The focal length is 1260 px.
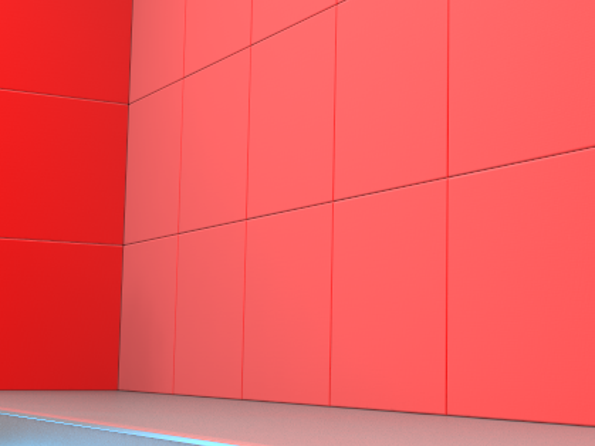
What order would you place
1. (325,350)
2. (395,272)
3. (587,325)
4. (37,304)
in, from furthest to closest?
1. (37,304)
2. (325,350)
3. (395,272)
4. (587,325)

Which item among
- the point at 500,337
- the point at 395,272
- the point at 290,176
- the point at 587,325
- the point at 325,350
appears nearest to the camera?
the point at 587,325

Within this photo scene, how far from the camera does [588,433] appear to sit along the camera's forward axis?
199 cm

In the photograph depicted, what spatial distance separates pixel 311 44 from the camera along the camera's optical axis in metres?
3.26

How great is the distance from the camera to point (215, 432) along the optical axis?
1.92m

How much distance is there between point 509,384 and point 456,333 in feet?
0.68

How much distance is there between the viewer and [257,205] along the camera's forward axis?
3484 mm

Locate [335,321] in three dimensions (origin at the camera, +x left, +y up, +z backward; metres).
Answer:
(-0.09, -0.24, -3.05)

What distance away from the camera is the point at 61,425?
2.28 meters

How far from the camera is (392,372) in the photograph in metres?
2.80

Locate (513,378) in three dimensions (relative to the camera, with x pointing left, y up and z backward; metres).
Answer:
(-0.42, -0.30, -2.42)

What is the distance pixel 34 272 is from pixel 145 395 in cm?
70

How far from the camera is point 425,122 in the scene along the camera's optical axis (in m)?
2.75

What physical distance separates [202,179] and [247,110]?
1.15ft

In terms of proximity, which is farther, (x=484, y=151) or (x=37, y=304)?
(x=37, y=304)

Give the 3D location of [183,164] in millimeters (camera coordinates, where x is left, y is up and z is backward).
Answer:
(355, 186, -3984)

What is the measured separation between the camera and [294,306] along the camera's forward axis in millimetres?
3247

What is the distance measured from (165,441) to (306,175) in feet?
4.86

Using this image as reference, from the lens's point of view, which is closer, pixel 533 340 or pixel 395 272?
pixel 533 340

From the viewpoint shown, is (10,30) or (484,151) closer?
(484,151)

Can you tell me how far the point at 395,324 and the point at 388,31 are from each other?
26.8 inches

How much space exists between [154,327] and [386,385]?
4.76 feet

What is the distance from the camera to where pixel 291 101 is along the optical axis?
3343 millimetres
